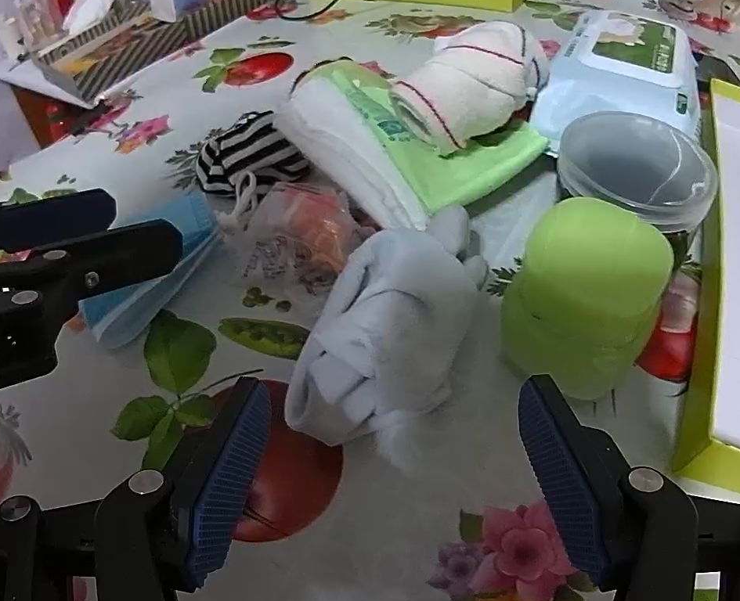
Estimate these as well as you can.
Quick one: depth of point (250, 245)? 23.5 centimetres.
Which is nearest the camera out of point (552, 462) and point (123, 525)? Point (123, 525).
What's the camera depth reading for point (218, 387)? 19.7 centimetres.
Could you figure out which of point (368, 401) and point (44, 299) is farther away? Point (368, 401).
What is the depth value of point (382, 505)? 15.9 centimetres.
